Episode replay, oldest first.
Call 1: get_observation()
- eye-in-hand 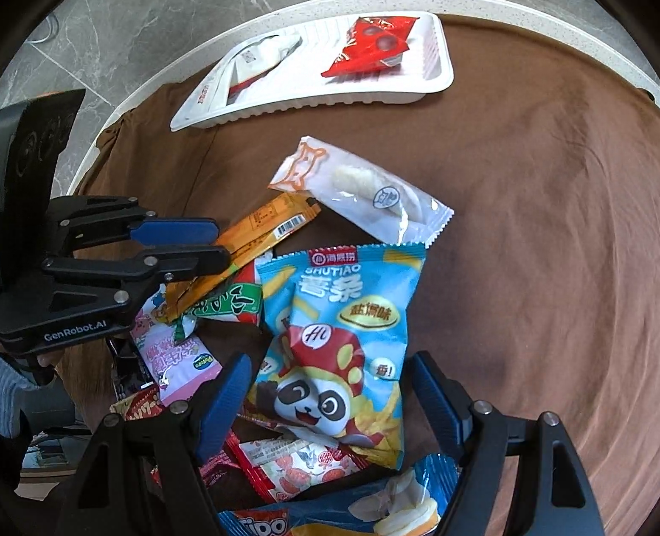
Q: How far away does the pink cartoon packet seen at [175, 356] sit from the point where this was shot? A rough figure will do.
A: From where the picture was taken, the pink cartoon packet seen at [175, 356] is about 14 cm away.
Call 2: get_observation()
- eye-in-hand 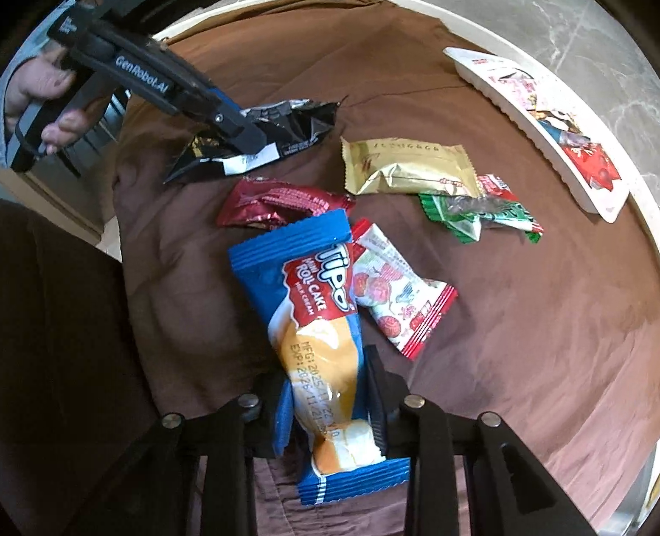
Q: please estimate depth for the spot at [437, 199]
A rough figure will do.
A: From where the picture was taken, the spot at [437, 199] is about 14 cm away.
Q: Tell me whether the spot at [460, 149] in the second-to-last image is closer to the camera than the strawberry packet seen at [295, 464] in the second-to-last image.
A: No
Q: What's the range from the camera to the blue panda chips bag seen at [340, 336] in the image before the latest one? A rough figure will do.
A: From the lens, the blue panda chips bag seen at [340, 336] in the image before the latest one is about 10 cm away.
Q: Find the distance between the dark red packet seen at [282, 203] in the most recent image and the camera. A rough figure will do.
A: In camera coordinates, the dark red packet seen at [282, 203] in the most recent image has a depth of 13 cm.
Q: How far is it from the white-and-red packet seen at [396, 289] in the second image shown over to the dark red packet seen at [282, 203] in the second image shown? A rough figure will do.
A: As the crow flies, the white-and-red packet seen at [396, 289] in the second image shown to the dark red packet seen at [282, 203] in the second image shown is 7 cm.
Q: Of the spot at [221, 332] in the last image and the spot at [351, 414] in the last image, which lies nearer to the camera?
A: From the camera's viewpoint, the closer of the spot at [221, 332] in the last image and the spot at [351, 414] in the last image is the spot at [351, 414] in the last image.
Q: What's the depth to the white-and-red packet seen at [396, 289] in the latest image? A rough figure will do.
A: From the look of it, the white-and-red packet seen at [396, 289] in the latest image is 12 cm from the camera.
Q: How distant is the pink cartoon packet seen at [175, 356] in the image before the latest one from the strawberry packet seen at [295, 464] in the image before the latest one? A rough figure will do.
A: Taking depth into account, the strawberry packet seen at [295, 464] in the image before the latest one and the pink cartoon packet seen at [175, 356] in the image before the latest one are 10 cm apart.
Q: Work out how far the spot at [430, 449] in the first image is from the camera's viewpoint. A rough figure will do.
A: The camera sees the spot at [430, 449] in the first image at a depth of 10 cm.
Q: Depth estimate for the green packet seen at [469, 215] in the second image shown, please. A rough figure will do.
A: Looking through the camera, the green packet seen at [469, 215] in the second image shown is about 12 cm away.
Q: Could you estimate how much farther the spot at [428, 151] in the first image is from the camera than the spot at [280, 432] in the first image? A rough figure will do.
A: The depth of the spot at [428, 151] in the first image exceeds that of the spot at [280, 432] in the first image by 2 cm.
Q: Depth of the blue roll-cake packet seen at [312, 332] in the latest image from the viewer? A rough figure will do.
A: Relative to the camera, the blue roll-cake packet seen at [312, 332] in the latest image sits at a depth of 9 cm.
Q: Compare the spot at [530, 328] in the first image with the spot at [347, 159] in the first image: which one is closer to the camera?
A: Comparing the spot at [530, 328] in the first image with the spot at [347, 159] in the first image, the nearer to the camera is the spot at [530, 328] in the first image.
